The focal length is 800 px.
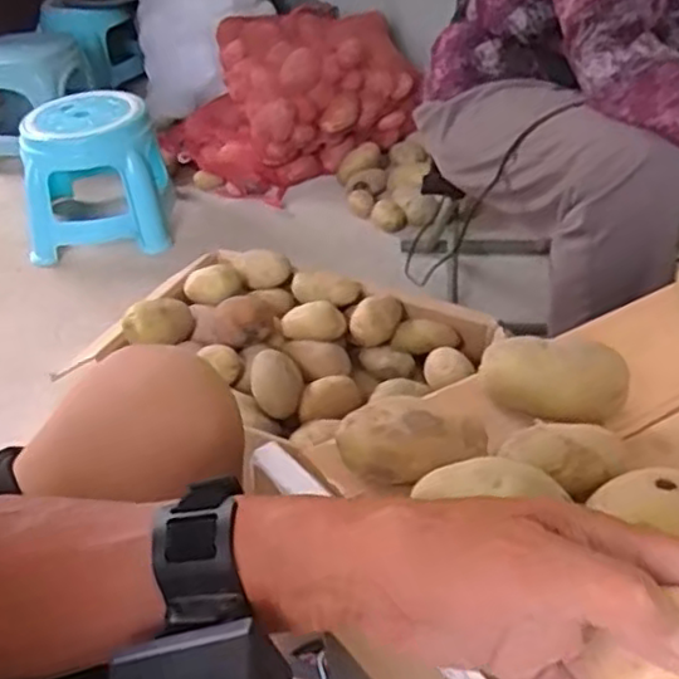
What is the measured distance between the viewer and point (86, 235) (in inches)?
59.65

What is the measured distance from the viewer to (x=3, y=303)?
1.45 m

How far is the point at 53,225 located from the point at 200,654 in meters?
1.35

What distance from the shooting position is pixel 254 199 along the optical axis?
1699 millimetres

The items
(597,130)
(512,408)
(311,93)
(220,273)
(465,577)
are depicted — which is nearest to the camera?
(465,577)

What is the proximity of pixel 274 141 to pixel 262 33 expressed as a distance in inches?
9.78

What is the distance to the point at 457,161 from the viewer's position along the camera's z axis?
1087 millimetres

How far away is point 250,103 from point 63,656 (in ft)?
4.88

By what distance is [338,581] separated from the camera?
1.034 feet

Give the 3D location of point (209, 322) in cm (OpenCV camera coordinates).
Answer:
(-15.5, -2.0, 93.4)

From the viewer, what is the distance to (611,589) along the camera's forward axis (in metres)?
0.28

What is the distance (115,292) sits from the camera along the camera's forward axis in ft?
4.87

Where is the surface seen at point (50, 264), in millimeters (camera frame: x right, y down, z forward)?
(-565, -148, 1510)

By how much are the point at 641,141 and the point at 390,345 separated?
32.9 centimetres

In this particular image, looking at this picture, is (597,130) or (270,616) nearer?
(270,616)

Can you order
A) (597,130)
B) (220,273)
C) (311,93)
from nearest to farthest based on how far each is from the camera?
(597,130) < (220,273) < (311,93)

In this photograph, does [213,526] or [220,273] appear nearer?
[213,526]

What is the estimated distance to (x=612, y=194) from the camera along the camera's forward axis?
0.83 meters

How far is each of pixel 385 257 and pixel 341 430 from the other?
1.06 meters

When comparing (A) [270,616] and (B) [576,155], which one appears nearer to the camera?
(A) [270,616]

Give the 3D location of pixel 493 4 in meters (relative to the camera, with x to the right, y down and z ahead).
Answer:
(0.184, -0.416, 1.051)

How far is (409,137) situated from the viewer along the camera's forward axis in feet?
5.87

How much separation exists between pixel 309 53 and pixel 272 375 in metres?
0.96
